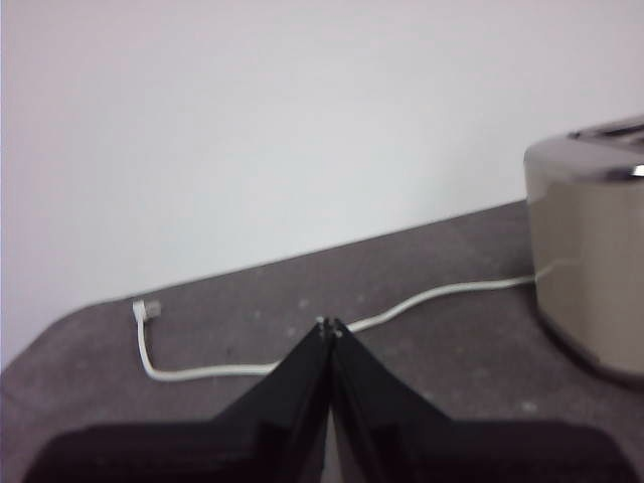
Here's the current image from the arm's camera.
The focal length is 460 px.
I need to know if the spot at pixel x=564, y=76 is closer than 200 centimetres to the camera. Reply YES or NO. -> YES
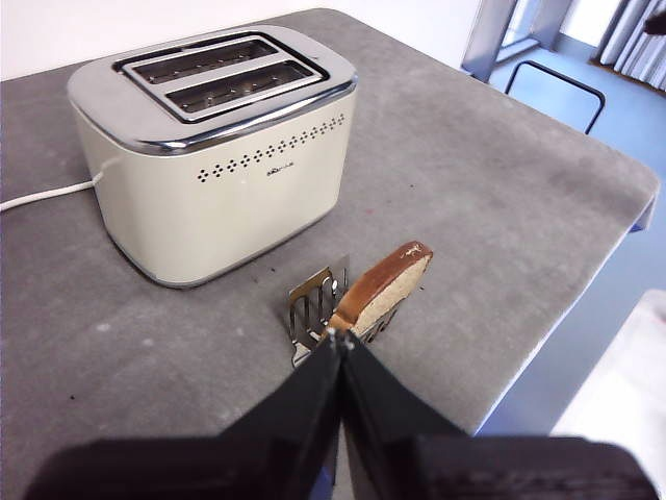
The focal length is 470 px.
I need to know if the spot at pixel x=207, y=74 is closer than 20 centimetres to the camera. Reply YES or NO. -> NO
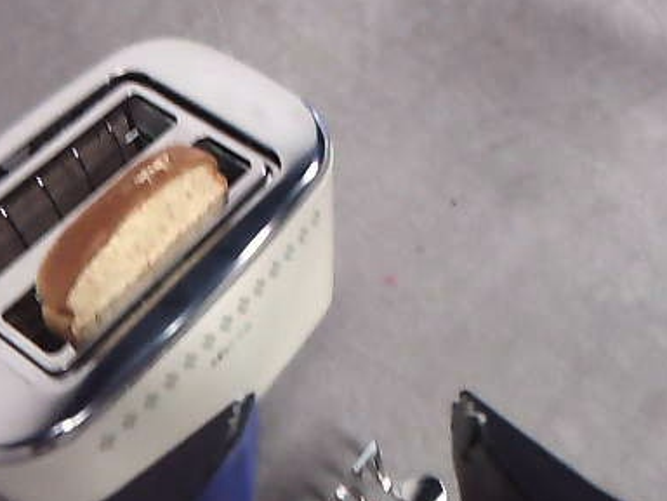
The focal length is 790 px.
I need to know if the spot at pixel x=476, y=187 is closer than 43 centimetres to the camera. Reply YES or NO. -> NO
